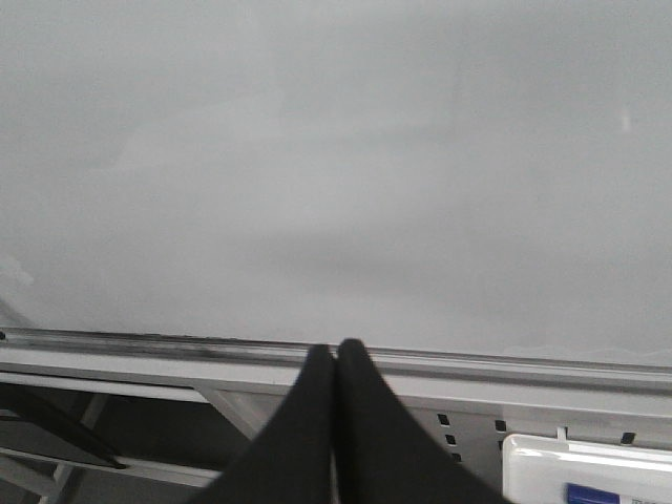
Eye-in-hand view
Input: How far must the end effector travel sideways and vertically to aim directly at the bare board near (336, 159)? (in m)
Output: Depth aside, aligning with the bare board near (336, 159) needs a move of 0.001 meters left and 0.030 meters up.
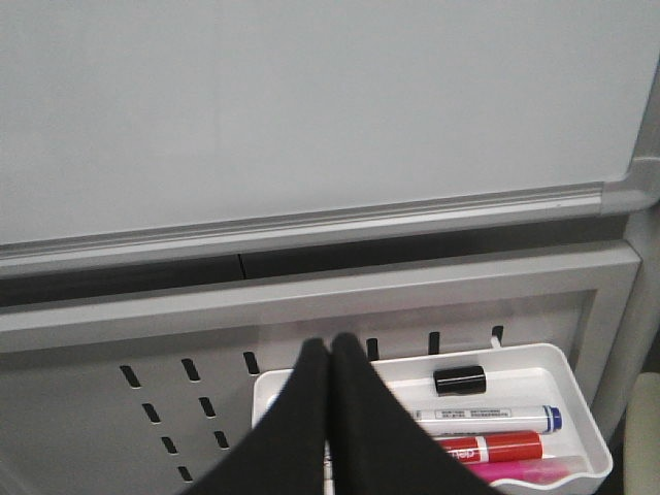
Input: How far must the end effector travel sideways and vertically to aim directly at the white tray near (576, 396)? (in m)
Output: Depth aside, aligning with the white tray needs a move of 0.147 meters right and 0.126 meters down.
